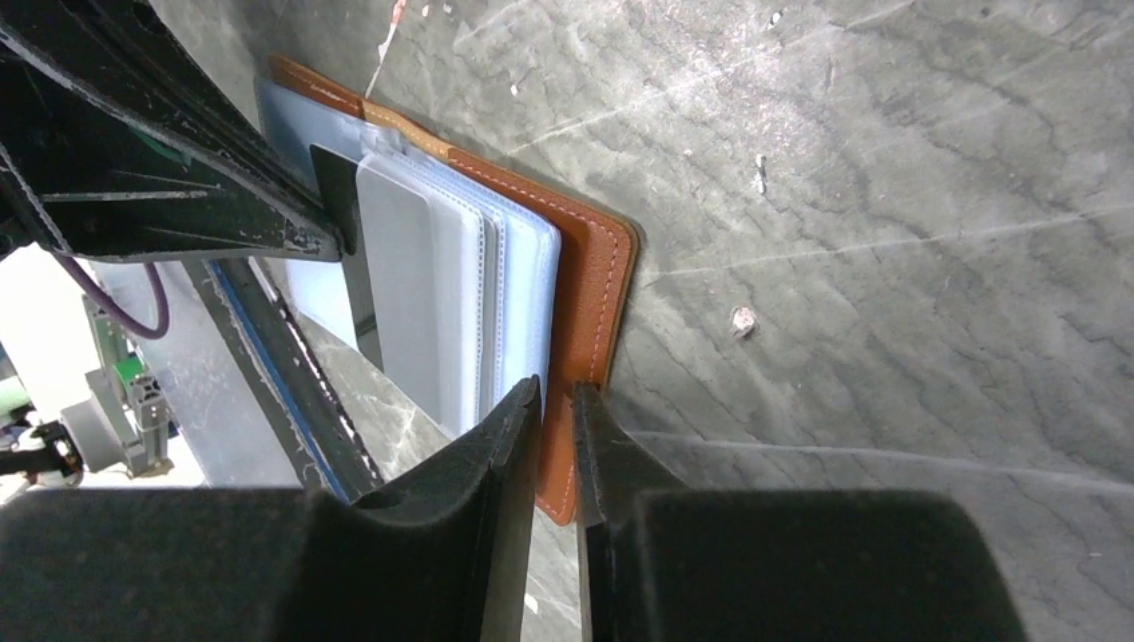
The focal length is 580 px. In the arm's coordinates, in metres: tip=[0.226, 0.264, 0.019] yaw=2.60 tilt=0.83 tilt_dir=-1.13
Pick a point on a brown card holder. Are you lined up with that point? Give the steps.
Brown card holder: pixel (601, 237)
Spot straight below the gripper: (580, 376)
Gap right in the image ≈ 0.009 m
Gap up in the image ≈ 0.041 m
Image right, in the arm's axes = (cos(yaw), sin(yaw)) = (cos(2.60), sin(2.60)) = (-0.857, 0.516)
Image up, in the arm's axes = (-sin(yaw), cos(yaw)) = (-0.516, -0.857)
Move = gap right × image right + gap up × image up = 0.009 × (-0.857, 0.516) + 0.041 × (-0.516, -0.857) = (-0.029, -0.030) m
New position = tip + move = (0.226, 0.264) + (-0.029, -0.030) = (0.197, 0.234) m
Distance to move = √((-0.029)² + (-0.030)²) = 0.042 m
Lined up (within 0.02 m)? 0.042 ≥ 0.02, so no
